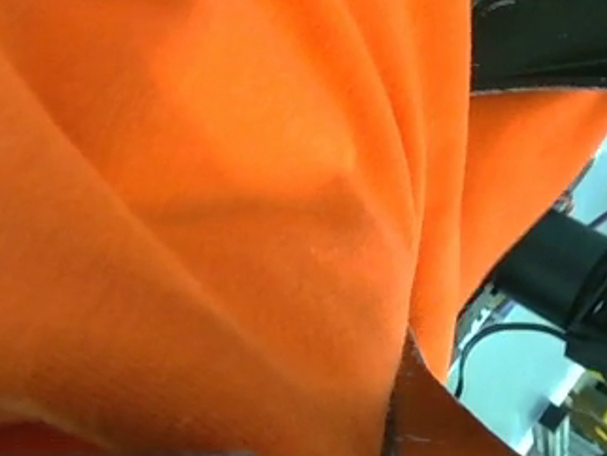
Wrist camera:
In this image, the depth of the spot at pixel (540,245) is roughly 416 millimeters.
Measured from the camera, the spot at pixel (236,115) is 92 millimeters away.
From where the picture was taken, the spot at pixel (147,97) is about 88 millimeters away.
